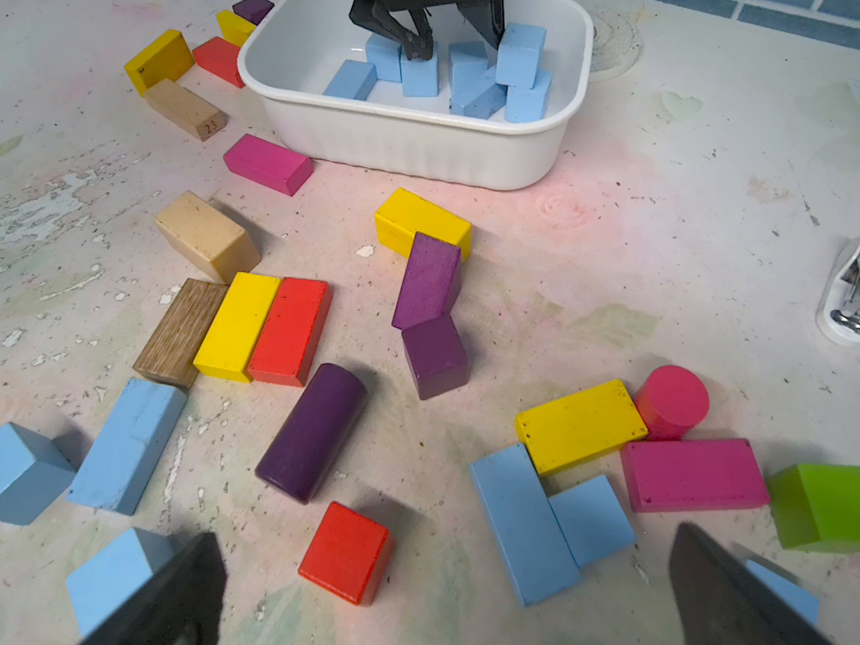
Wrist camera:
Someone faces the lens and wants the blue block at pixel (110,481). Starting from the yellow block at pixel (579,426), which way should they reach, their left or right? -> Right
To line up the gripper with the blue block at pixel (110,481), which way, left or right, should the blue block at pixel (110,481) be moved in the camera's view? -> Right
